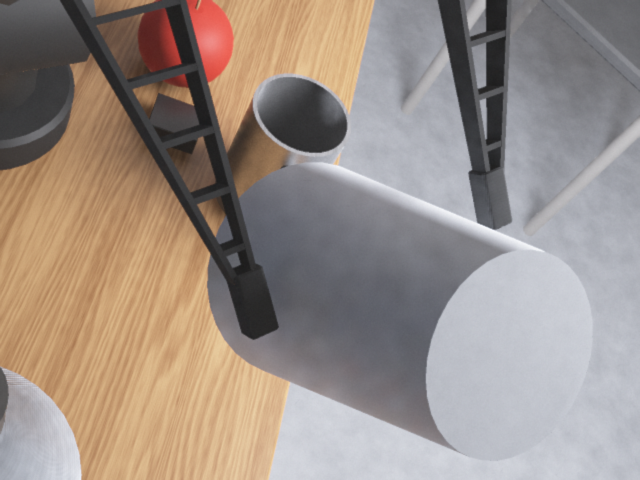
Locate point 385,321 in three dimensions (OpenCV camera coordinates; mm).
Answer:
(17, 22, 225)

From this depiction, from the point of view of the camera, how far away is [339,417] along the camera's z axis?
1.444 m

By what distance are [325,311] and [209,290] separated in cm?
7.0

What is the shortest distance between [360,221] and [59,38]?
36.6 centimetres

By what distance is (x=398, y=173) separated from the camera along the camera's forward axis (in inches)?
70.50

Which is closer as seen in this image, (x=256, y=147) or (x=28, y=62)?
(x=28, y=62)

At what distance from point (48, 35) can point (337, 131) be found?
8.44 inches

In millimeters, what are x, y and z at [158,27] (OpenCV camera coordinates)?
(-126, -166, 663)

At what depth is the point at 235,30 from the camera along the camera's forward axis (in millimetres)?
777

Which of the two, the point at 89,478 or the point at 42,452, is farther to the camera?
the point at 89,478

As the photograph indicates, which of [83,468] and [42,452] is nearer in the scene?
[42,452]

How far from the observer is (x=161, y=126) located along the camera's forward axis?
665 millimetres

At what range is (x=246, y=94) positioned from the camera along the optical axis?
2.430 ft

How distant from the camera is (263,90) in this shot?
2.020ft

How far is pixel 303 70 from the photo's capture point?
2.565 feet

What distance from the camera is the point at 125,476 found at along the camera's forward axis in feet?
1.757

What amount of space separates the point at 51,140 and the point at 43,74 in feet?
0.166
